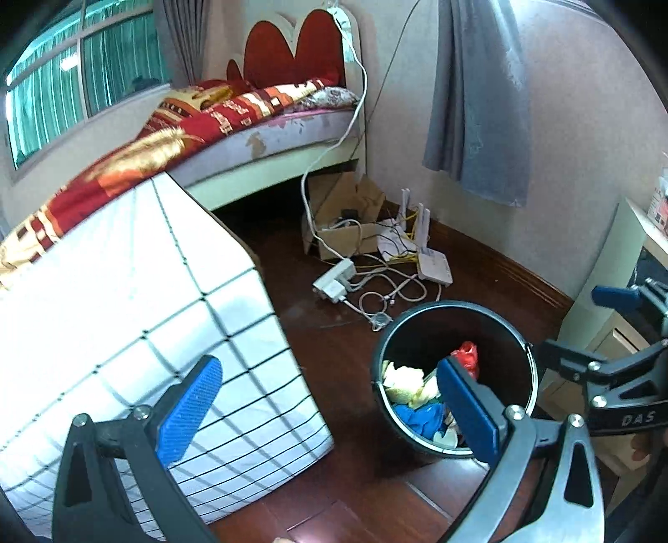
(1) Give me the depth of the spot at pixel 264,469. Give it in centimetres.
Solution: 26.6 centimetres
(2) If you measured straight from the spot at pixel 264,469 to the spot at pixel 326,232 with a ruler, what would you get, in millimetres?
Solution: 673 millimetres
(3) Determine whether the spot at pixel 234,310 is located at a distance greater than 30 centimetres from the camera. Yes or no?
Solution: no
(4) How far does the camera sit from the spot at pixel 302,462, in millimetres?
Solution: 304 millimetres
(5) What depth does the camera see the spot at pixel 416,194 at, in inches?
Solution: 34.6 inches
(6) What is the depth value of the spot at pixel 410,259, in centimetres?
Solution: 78.6 centimetres
